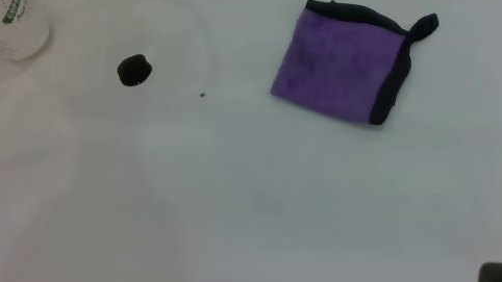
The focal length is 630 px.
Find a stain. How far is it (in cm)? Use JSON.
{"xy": [133, 71], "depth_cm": 61.0}
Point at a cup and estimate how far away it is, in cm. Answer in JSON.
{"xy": [16, 25], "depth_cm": 59.5}
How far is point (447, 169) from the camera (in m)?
0.535
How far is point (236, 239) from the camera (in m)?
0.513
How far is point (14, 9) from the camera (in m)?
0.587
